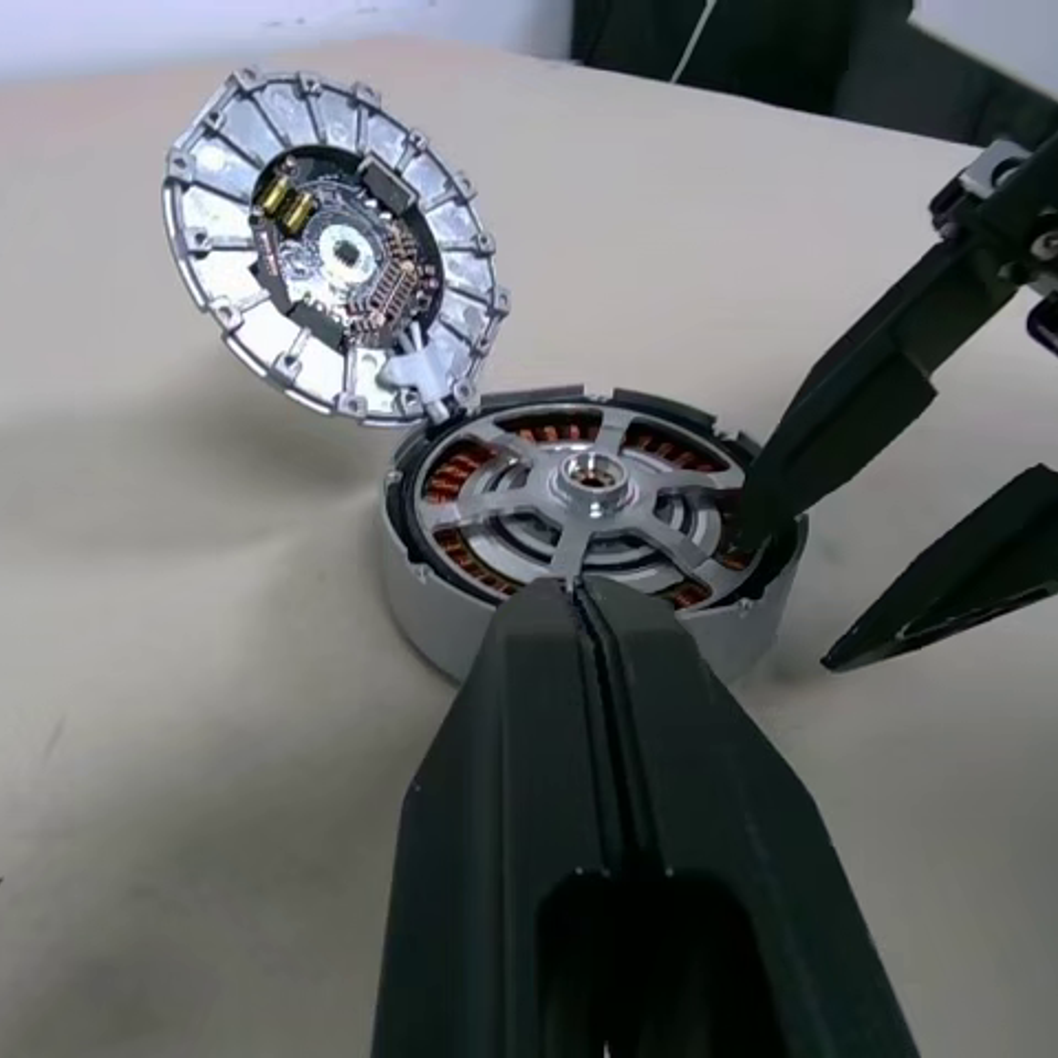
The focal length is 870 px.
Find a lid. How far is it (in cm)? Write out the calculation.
Position in the image: (333, 247)
Endpoints: (193, 126), (476, 371)
Apparent size = sqrt((476 - 193)**2 + (371 - 126)**2) = 374 px
Physical size ~ 8.4 cm
Depth = focal length * physical size / apparent size = 870 * 8.4 / 374 = 19.5 cm
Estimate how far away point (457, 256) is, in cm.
22.6
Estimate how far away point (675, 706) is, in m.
0.068
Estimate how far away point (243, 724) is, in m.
0.168
